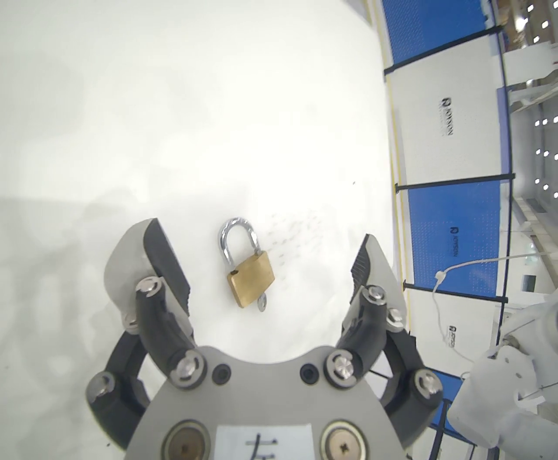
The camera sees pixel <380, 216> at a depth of 459 mm.
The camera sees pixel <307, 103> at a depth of 257 mm.
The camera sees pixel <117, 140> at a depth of 124 mm.
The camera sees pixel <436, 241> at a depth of 2658 mm.
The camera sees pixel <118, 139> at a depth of 124 mm.
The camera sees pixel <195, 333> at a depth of 165 mm.
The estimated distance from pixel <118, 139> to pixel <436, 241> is 3409 mm.
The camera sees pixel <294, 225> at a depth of 244 mm.
